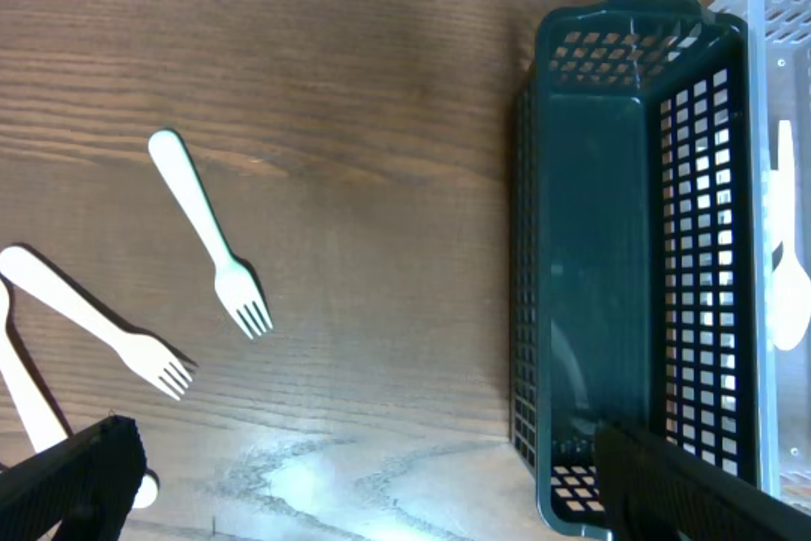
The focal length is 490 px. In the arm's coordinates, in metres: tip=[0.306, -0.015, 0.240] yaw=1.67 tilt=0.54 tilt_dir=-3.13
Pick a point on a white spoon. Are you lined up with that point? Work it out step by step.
White spoon: pixel (795, 299)
Where the gripper would land: (342, 347)
Error right in the image: about 0.330 m
Error up in the image: about 0.037 m
Image right, in the arm's axes = (cos(yaw), sin(yaw)) = (cos(1.67), sin(1.67)) = (-0.099, 0.995)
Image up, in the arm's axes = (-sin(yaw), cos(yaw)) = (-0.995, -0.099)
Move = error right * image right + error up * image up = 0.330 * (-0.099, 0.995) + 0.037 * (-0.995, -0.099) = (-0.069, 0.325) m
Goal = tip + move = (0.306, -0.015) + (-0.069, 0.325) = (0.237, 0.310) m
Length of the move = sqrt((-0.069)^2 + 0.325^2) = 0.332 m
Lined up (within 0.02 m)? 0.332 >= 0.02, so no
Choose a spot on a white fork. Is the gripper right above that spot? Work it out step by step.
White fork: pixel (241, 295)
Where the gripper would land: (342, 347)
Error right in the image: about -0.071 m
Error up in the image: about 0.036 m
Image right, in the arm's axes = (cos(yaw), sin(yaw)) = (cos(1.67), sin(1.67)) = (-0.099, 0.995)
Image up, in the arm's axes = (-sin(yaw), cos(yaw)) = (-0.995, -0.099)
Move = error right * image right + error up * image up = -0.071 * (-0.099, 0.995) + 0.036 * (-0.995, -0.099) = (-0.029, -0.074) m
Goal = tip + move = (0.306, -0.015) + (-0.029, -0.074) = (0.277, -0.089) m
Length of the move = sqrt((-0.029)^2 + (-0.074)^2) = 0.079 m
Lined up (within 0.02 m)? 0.079 >= 0.02, so no
